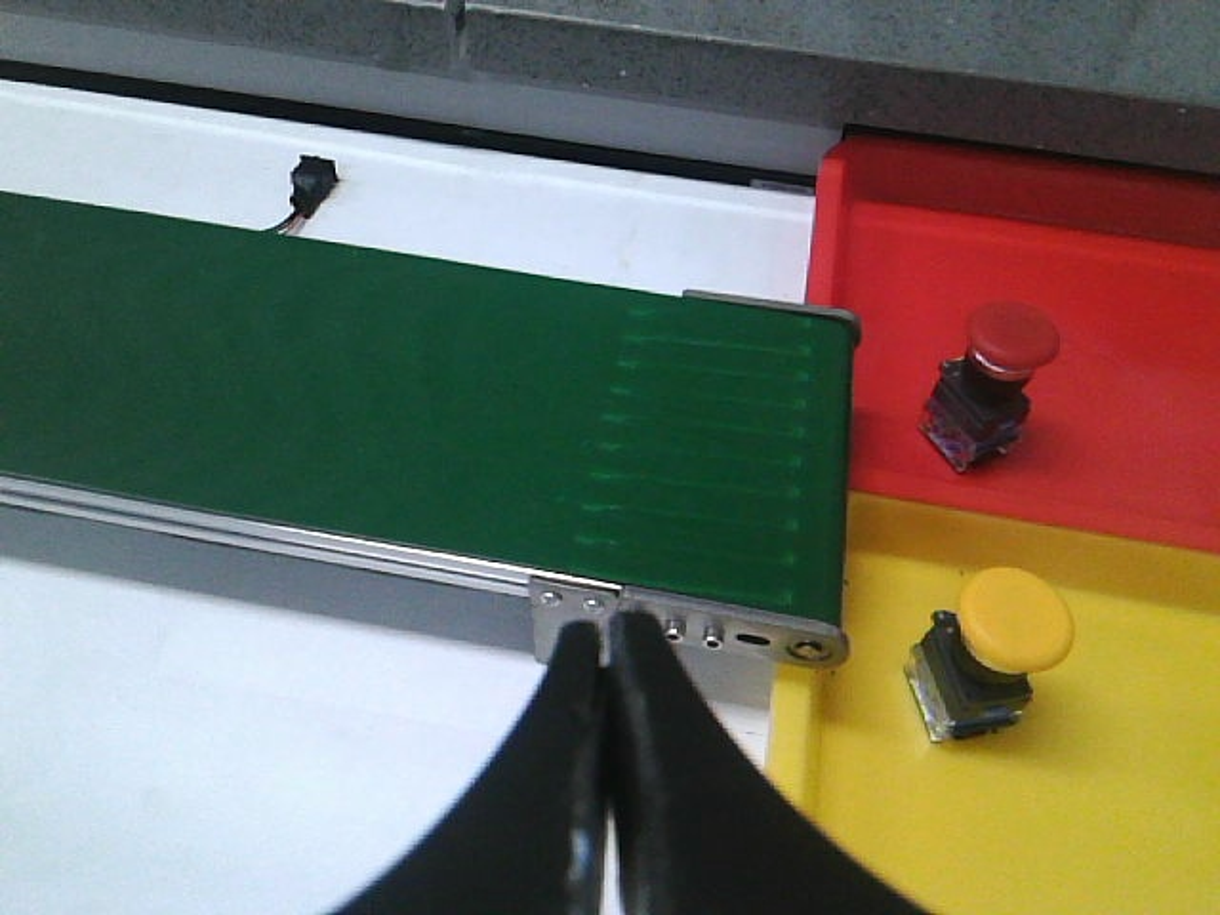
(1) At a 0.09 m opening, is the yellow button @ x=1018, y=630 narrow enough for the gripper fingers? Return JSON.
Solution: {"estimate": true}
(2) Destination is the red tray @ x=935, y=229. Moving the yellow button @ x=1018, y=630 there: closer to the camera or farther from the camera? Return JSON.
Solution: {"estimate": "farther"}
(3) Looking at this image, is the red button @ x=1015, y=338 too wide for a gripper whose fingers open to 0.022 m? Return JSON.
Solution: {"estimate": true}
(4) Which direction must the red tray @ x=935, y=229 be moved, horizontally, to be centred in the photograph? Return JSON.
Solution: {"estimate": "left"}
